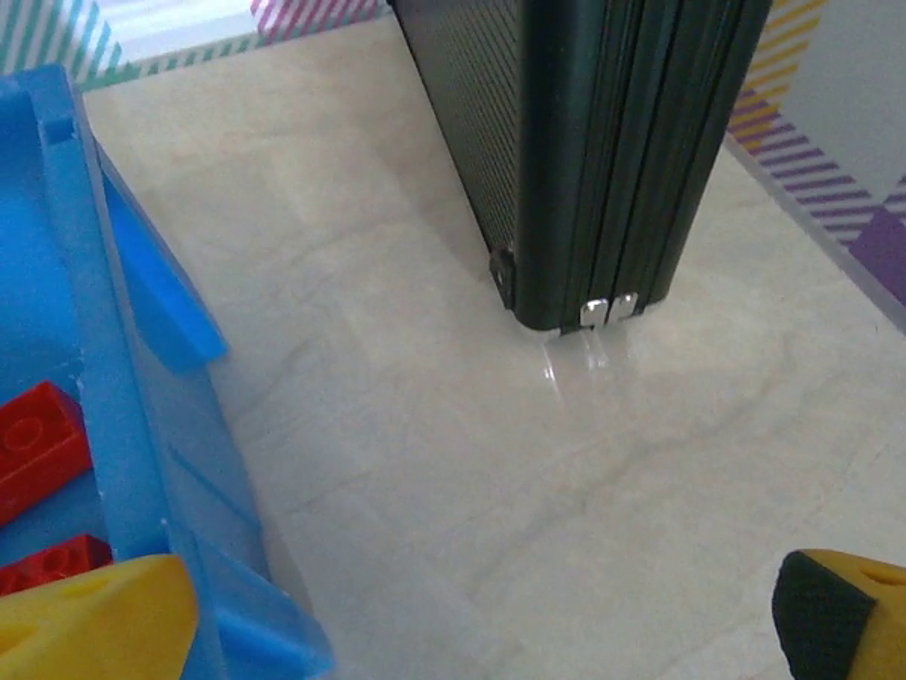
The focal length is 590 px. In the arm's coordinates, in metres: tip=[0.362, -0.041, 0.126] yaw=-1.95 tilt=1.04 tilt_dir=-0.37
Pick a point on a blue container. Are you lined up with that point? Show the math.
Blue container: at (106, 320)
Where the gripper would land if it went straight down: (493, 672)
Gap right in the picture ≈ -0.082 m
Gap up in the picture ≈ 0.057 m
Picture right, in the arm's axes = (cos(yaw), sin(yaw)) = (cos(-1.95), sin(-1.95)) = (-0.370, -0.929)
Picture up, in the arm's axes = (-sin(yaw), cos(yaw)) = (0.929, -0.370)
Move = gap right × picture right + gap up × picture up = -0.082 × (-0.370, -0.929) + 0.057 × (0.929, -0.370) = (0.083, 0.055) m
Target = tip + move = (0.362, -0.041) + (0.083, 0.055) = (0.445, 0.014) m
Distance to move = √(0.083² + 0.055²) = 0.100 m
Lined up (within 0.02 m)? 0.100 ≥ 0.02, so no
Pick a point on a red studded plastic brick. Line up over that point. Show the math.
Red studded plastic brick: at (45, 453)
Where the gripper would land if it went straight down: (493, 672)
Gap right in the picture ≈ -0.157 m
Gap up in the picture ≈ 0.068 m
Picture right, in the arm's axes = (cos(yaw), sin(yaw)) = (cos(-1.95), sin(-1.95)) = (-0.370, -0.929)
Picture up, in the arm's axes = (-sin(yaw), cos(yaw)) = (0.929, -0.370)
Move = gap right × picture right + gap up × picture up = -0.157 × (-0.370, -0.929) + 0.068 × (0.929, -0.370) = (0.121, 0.121) m
Target = tip + move = (0.362, -0.041) + (0.121, 0.121) = (0.483, 0.080) m
Distance to move = √(0.121² + 0.121²) = 0.171 m
Lined up to begin with (within 0.02 m)? 0.171 ≥ 0.02, so no
